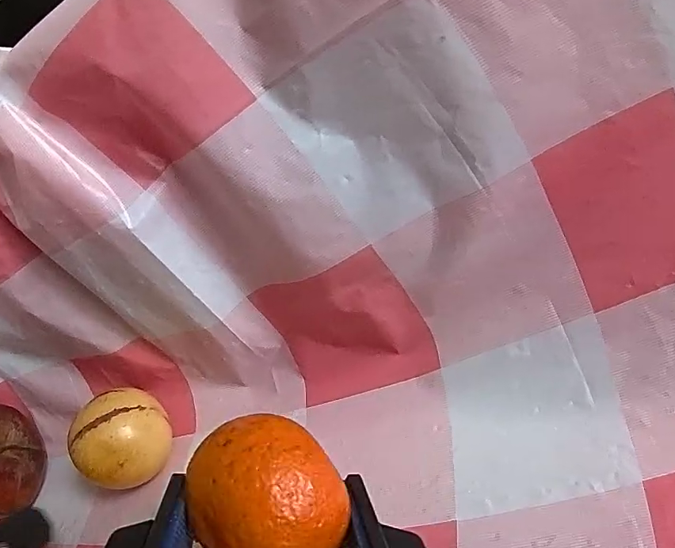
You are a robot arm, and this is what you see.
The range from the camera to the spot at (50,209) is 147 millimetres.
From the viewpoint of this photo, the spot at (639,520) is 101 millimetres away.
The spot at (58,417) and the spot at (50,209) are 141 millimetres apart.
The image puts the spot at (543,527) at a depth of 113 millimetres.
